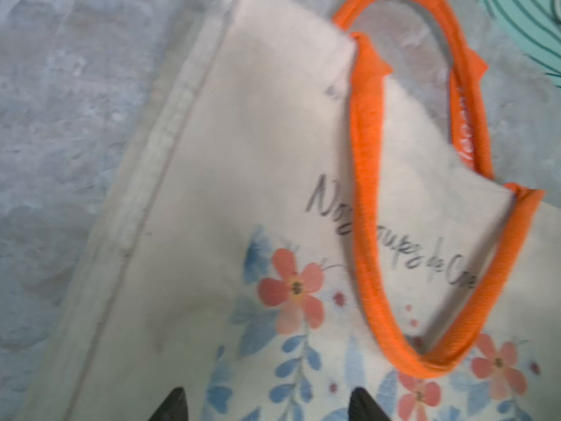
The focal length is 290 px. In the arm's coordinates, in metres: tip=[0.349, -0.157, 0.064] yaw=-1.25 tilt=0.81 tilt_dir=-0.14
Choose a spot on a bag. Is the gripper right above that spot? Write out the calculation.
Bag: pixel (237, 319)
Where the gripper would land: (228, 368)
Offset right in the picture ~ 0.003 m
Offset up in the picture ~ 0.021 m
Picture right, in the arm's axes = (cos(yaw), sin(yaw)) = (cos(-1.25), sin(-1.25)) = (0.315, -0.949)
Picture up, in the arm's axes = (-sin(yaw), cos(yaw)) = (0.949, 0.315)
Move = offset right * picture right + offset up * picture up = 0.003 * (0.315, -0.949) + 0.021 * (0.949, 0.315) = (0.021, 0.004) m
Target = tip + move = (0.349, -0.157) + (0.021, 0.004) = (0.370, -0.153) m
Length of the move = sqrt(0.021**2 + 0.004**2) = 0.021 m
Lined up (within 0.02 m)? 0.021 >= 0.02, so no
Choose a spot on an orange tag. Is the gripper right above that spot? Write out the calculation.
Orange tag: pixel (462, 132)
Where the gripper would land: (228, 368)
Offset right in the picture ~ 0.212 m
Offset up in the picture ~ 0.167 m
Picture right, in the arm's axes = (cos(yaw), sin(yaw)) = (cos(-1.25), sin(-1.25)) = (0.315, -0.949)
Picture up, in the arm's axes = (-sin(yaw), cos(yaw)) = (0.949, 0.315)
Move = offset right * picture right + offset up * picture up = 0.212 * (0.315, -0.949) + 0.167 * (0.949, 0.315) = (0.225, -0.149) m
Target = tip + move = (0.349, -0.157) + (0.225, -0.149) = (0.574, -0.306) m
Length of the move = sqrt(0.225**2 + (-0.149)**2) = 0.270 m
Lined up (within 0.02 m)? 0.270 >= 0.02, so no
